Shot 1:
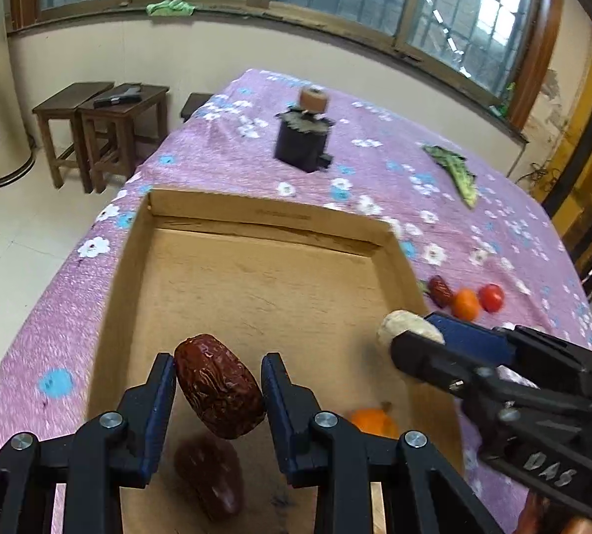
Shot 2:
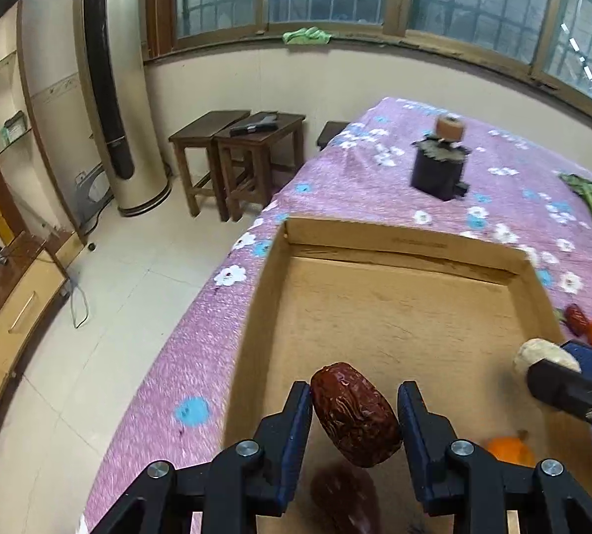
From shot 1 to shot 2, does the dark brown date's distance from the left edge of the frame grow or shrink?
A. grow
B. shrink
A.
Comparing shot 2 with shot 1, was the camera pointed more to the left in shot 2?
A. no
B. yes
B.
